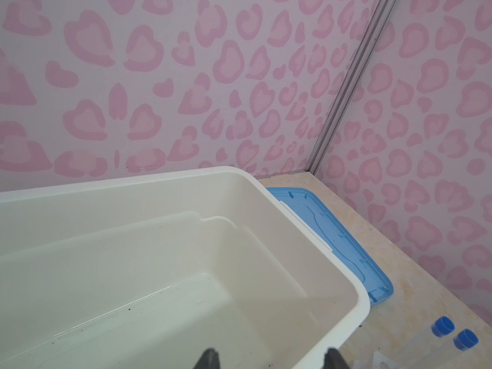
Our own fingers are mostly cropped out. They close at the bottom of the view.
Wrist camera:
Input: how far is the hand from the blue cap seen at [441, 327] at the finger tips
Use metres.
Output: 0.276
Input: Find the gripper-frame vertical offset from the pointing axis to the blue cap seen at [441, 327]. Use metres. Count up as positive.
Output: -0.147
